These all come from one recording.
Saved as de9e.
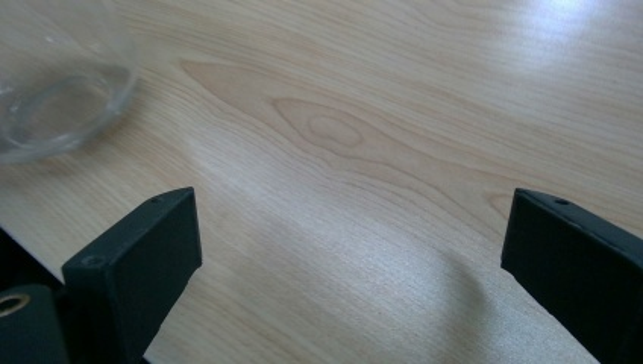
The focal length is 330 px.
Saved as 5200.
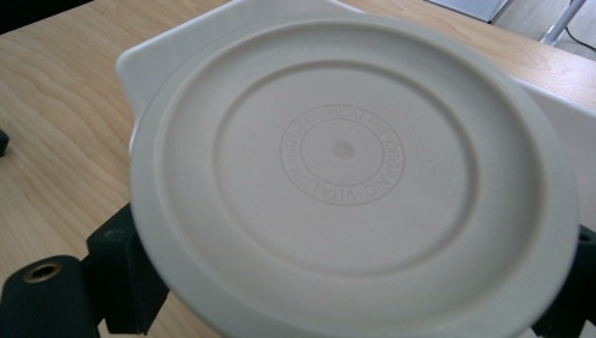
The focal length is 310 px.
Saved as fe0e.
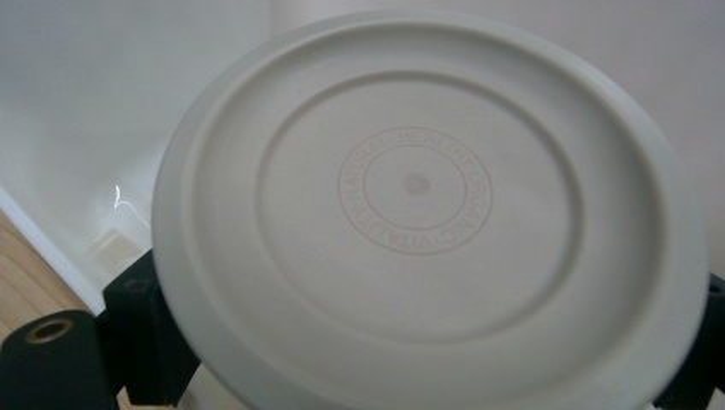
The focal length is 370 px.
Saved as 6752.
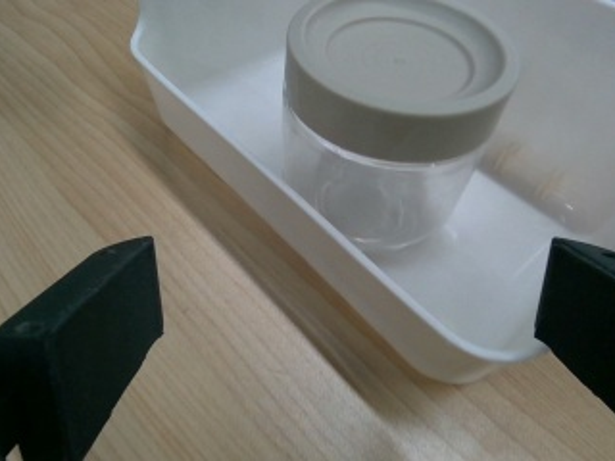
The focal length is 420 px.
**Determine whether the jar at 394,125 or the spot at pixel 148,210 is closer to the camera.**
the jar at 394,125

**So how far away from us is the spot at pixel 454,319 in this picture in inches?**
~7.1 inches

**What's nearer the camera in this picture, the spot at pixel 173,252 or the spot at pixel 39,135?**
the spot at pixel 173,252

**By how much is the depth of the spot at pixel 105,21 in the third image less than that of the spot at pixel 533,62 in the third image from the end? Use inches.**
7.1 inches

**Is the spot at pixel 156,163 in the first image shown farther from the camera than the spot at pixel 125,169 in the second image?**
no

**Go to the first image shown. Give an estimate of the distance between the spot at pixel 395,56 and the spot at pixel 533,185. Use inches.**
~3.4 inches

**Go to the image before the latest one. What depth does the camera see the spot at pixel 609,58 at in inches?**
~4.4 inches

